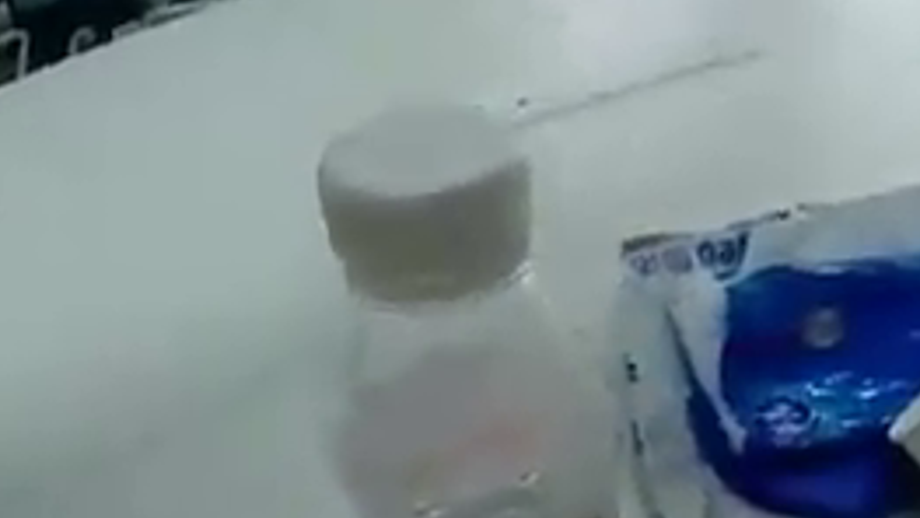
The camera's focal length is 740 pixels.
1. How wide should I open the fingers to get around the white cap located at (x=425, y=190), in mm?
about 29 mm
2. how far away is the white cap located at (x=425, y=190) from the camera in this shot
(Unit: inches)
about 3.8 in
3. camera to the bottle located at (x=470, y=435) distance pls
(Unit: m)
about 0.117 m
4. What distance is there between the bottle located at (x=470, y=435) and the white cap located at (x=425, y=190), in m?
about 0.043 m
